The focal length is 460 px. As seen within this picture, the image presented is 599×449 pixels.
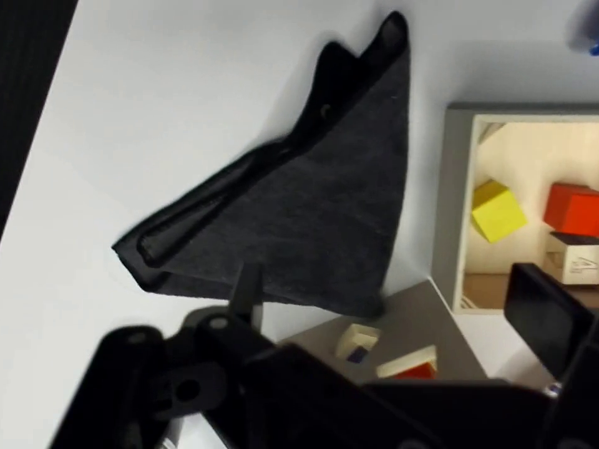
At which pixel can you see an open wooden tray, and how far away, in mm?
(457, 206), 301 mm

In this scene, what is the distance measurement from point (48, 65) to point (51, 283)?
34.63 inches

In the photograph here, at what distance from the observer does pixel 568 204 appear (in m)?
0.318

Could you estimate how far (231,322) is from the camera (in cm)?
11.6

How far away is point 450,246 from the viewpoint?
1.038 ft

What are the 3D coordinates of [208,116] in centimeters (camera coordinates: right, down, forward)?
(-6.7, -8.0, 33.8)

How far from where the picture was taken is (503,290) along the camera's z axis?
33.6 centimetres

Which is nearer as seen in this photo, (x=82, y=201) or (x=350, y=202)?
(x=350, y=202)

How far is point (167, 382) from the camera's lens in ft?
0.357

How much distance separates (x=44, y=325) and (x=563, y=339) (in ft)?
1.316

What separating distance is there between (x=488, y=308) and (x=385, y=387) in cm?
24.1

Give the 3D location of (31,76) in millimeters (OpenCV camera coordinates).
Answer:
(-628, -347, 1069)

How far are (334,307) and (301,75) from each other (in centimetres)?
17.1

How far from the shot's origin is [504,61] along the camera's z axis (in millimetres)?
321

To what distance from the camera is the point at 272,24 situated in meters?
0.319

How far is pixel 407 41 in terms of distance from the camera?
293 mm

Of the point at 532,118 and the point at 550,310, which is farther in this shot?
the point at 532,118
